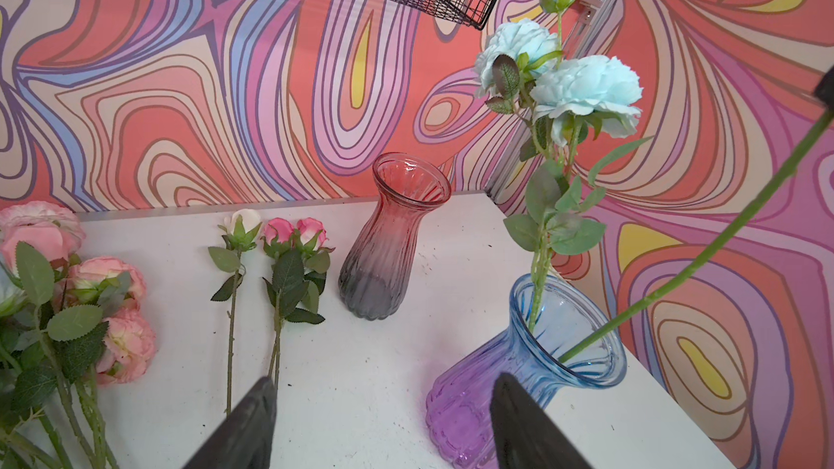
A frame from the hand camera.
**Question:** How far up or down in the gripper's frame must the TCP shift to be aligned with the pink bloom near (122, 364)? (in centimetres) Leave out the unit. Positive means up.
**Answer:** -19.3

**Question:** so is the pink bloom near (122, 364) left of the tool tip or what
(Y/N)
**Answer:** Y

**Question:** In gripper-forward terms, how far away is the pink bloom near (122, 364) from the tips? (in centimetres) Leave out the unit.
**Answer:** 17.3

